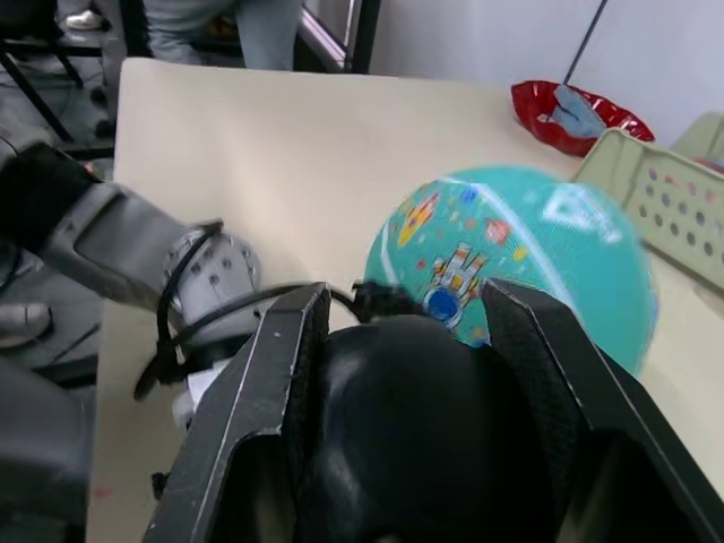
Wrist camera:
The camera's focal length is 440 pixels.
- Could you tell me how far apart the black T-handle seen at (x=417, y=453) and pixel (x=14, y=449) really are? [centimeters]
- 44.3 centimeters.
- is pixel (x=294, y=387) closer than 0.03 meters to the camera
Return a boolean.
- False
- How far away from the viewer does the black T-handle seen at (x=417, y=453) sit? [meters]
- 0.065 meters.
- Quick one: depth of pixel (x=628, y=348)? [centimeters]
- 21.3 centimeters.
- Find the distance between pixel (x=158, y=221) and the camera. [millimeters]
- 265 millimeters.
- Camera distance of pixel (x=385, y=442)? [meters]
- 0.065 meters.
